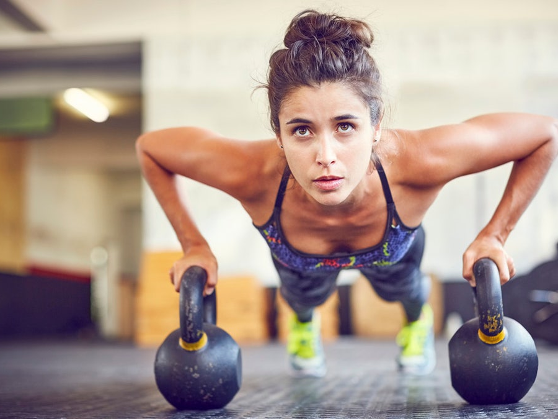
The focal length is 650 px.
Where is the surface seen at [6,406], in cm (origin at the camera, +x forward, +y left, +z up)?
(183, 76, -55)

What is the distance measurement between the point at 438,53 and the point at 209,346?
556 cm

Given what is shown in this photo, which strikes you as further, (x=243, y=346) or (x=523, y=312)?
(x=243, y=346)

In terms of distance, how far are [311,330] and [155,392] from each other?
78 cm

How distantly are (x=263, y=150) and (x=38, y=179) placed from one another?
11.3 meters

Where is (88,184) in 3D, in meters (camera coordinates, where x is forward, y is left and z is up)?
(13.77, 3.99, 0.52)

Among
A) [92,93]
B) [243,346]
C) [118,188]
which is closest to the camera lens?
[243,346]

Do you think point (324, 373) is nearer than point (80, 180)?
Yes

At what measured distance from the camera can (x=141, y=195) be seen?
1438 cm

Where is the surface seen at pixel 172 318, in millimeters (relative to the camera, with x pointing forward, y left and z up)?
(6371, 1034, -1057)

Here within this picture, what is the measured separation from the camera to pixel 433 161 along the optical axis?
1636mm

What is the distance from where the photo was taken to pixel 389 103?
1.64 metres

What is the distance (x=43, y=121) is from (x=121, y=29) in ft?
5.22

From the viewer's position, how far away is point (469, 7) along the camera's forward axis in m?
6.46

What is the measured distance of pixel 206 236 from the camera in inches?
262

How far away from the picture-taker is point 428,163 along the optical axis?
5.39ft

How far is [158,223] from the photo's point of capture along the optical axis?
674 centimetres

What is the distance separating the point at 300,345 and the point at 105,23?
5.42 metres

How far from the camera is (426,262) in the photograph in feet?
21.2

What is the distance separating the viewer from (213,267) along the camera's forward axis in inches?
66.4

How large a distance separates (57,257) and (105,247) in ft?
4.51

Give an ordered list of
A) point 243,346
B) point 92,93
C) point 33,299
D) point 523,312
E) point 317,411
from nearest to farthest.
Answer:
point 317,411, point 523,312, point 243,346, point 92,93, point 33,299

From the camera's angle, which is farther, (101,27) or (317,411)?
(101,27)
